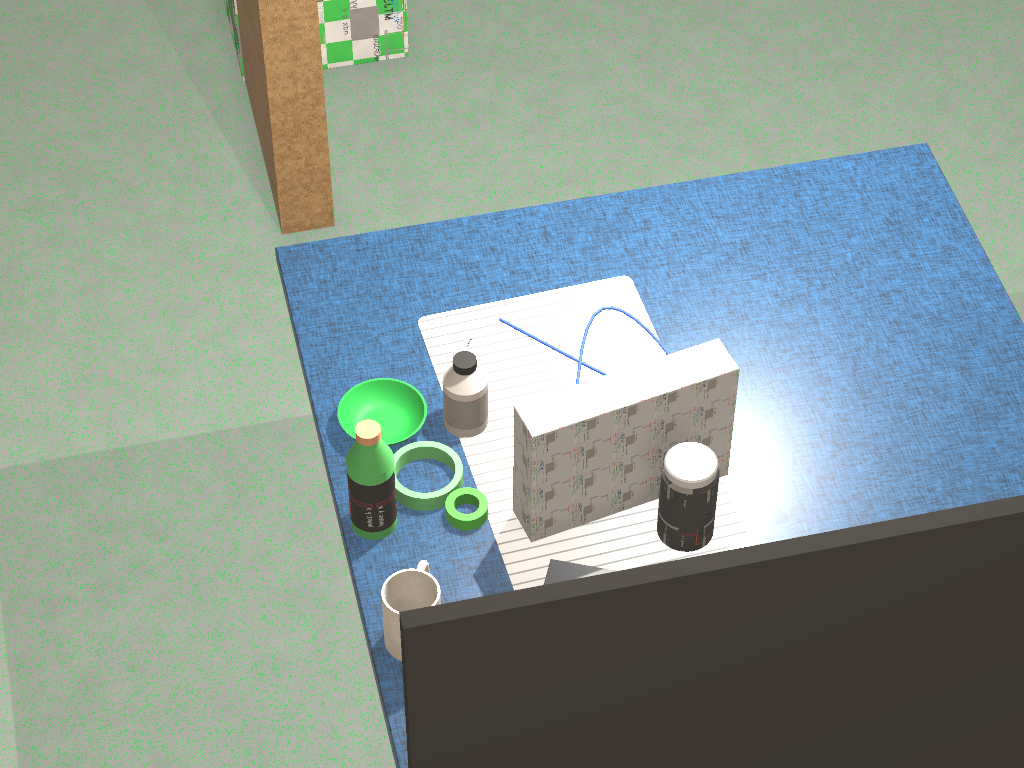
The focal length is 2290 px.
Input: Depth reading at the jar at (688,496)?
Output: 2.71 m
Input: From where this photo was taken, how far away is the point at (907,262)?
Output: 3.13 m
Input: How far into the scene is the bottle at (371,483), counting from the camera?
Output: 2.72 m
